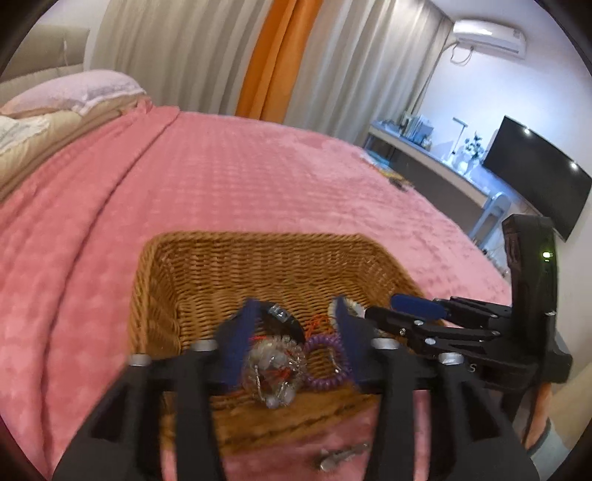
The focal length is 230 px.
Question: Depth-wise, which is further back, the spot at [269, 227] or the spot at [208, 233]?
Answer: The more distant is the spot at [269, 227].

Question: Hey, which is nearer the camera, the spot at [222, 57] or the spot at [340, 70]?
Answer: the spot at [222, 57]

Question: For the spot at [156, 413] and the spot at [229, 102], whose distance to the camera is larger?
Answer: The spot at [229, 102] sits farther back.

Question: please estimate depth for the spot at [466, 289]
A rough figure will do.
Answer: Looks like 396 mm.

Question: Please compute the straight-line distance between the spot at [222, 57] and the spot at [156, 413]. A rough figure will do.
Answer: Close to 1920 mm.

